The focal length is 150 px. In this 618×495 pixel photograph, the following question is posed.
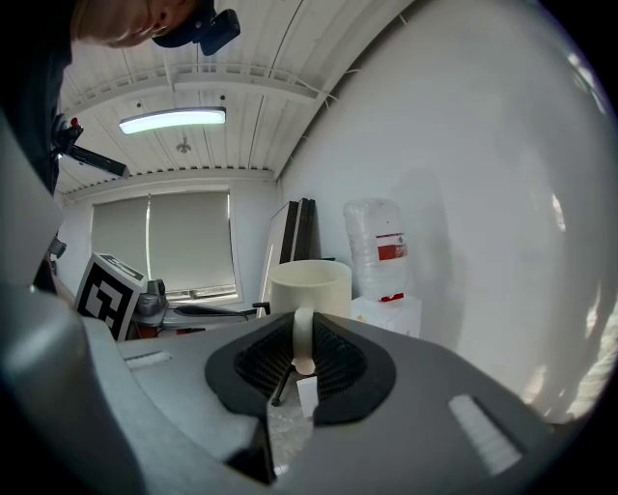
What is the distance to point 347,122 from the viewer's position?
1.12 m

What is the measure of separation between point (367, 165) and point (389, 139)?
0.26m

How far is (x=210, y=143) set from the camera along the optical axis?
5.640 ft

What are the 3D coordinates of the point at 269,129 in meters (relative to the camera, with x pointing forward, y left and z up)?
(1.731, 0.530, 1.641)

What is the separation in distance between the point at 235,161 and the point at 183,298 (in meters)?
2.72

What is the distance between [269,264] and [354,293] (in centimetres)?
116.8

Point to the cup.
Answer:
[310, 285]

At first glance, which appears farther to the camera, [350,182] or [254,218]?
[254,218]

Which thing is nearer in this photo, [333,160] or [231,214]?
[333,160]

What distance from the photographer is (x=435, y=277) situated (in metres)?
0.63

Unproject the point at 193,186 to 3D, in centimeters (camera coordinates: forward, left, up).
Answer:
(222.1, 212.0, 108.9)

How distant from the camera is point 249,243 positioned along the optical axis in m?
2.57

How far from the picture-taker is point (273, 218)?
7.462 ft

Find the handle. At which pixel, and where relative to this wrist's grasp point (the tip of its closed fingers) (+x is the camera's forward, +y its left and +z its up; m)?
(301, 341), offset (-0.013, -0.003, -0.016)

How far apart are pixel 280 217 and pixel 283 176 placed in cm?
125.2

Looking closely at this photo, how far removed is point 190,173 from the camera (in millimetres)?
2132

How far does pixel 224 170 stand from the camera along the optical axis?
2422 millimetres

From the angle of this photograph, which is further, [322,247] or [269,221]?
[269,221]

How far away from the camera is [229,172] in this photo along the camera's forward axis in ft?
8.08
